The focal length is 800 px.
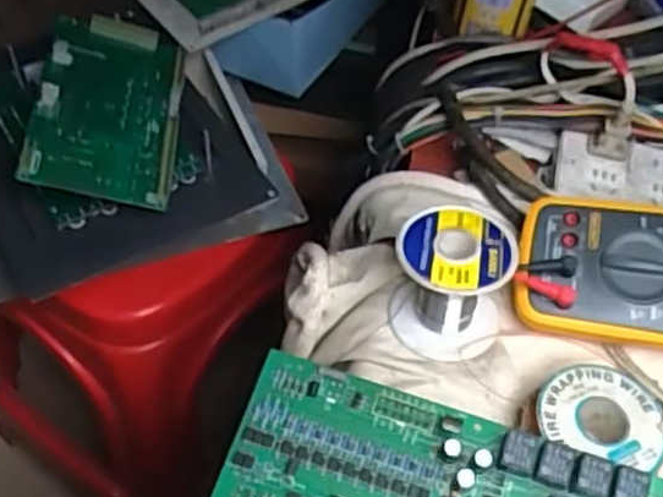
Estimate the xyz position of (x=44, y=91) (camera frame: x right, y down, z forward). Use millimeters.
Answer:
(-239, -131, 676)

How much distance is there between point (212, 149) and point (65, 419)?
54.7 cm

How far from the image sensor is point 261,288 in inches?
31.52

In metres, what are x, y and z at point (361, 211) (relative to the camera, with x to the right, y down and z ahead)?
(0.021, -0.026, 0.573)

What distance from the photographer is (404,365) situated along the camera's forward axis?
457 mm

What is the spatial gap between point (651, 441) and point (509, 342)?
0.098m

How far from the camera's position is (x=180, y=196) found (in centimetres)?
71.8

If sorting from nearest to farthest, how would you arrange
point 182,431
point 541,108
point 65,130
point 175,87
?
point 541,108
point 65,130
point 175,87
point 182,431

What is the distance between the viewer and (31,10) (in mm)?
1590

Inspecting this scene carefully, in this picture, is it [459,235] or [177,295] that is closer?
[459,235]

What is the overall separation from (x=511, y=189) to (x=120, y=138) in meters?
0.339

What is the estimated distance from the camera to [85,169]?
0.652m

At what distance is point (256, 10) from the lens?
0.803 meters

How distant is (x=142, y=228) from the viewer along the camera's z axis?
69.3 cm

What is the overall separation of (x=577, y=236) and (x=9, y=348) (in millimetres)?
926

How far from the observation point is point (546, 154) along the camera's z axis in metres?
0.589

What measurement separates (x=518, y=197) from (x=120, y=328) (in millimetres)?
386

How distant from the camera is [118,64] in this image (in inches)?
28.73

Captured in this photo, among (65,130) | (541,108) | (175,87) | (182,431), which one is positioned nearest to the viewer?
(541,108)

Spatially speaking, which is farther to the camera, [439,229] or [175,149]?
[175,149]

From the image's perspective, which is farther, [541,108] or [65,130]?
[65,130]

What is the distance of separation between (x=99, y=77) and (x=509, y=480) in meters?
0.514

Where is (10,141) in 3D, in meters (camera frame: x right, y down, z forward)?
(-0.286, -0.095, 0.722)
